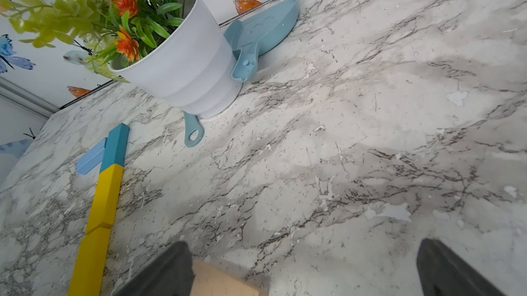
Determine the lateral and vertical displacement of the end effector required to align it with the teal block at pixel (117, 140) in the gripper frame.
left 11.9 inches, then down 4.5 inches
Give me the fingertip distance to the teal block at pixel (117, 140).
16.5 inches
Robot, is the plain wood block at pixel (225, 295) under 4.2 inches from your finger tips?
no
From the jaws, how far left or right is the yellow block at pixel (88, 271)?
left 9.1 inches
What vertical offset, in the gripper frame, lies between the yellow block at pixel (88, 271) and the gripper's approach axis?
down 6.5 inches
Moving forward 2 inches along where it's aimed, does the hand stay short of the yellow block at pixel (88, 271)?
yes
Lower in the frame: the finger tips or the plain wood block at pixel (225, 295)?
the plain wood block at pixel (225, 295)
